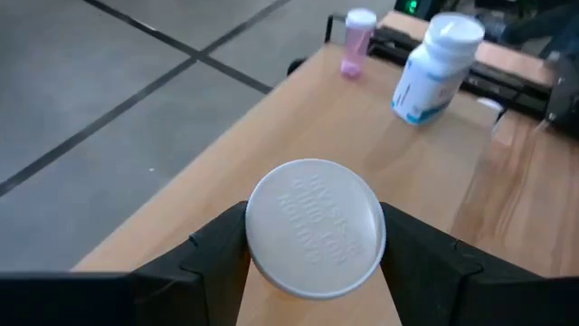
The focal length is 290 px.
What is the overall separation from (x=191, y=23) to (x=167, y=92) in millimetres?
802

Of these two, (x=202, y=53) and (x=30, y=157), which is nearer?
(x=30, y=157)

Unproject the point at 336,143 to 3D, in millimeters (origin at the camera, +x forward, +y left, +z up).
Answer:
(251, -38, 19)

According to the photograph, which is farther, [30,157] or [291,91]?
[30,157]

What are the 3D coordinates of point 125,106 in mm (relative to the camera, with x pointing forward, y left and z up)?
(1667, 951, 337)

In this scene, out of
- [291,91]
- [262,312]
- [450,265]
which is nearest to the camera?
[450,265]

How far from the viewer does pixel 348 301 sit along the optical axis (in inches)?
7.08

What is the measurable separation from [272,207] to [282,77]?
184.1 cm

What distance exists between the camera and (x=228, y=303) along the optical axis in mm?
75

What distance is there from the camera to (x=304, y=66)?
31.8cm

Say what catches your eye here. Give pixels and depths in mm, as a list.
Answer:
- white cap (256, 238): 88 mm

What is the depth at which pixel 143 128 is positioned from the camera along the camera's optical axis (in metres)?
1.569

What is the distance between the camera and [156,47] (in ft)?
6.589

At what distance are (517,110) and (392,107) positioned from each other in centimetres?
36.3

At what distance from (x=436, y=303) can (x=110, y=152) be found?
5.550 feet

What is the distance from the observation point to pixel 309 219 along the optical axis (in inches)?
3.56

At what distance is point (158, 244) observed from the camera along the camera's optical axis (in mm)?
199

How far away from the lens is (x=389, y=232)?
0.090 metres
